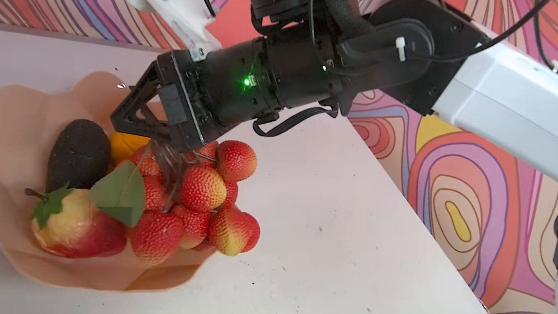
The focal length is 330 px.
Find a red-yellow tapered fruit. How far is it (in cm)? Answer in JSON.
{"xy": [236, 166], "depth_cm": 32.0}
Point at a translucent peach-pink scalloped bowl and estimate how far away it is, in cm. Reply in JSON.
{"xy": [29, 115], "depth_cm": 32.0}
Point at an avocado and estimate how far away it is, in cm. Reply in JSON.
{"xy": [77, 164], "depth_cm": 32.3}
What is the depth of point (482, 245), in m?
0.735
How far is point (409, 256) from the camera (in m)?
0.643
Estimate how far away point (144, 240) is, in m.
0.270
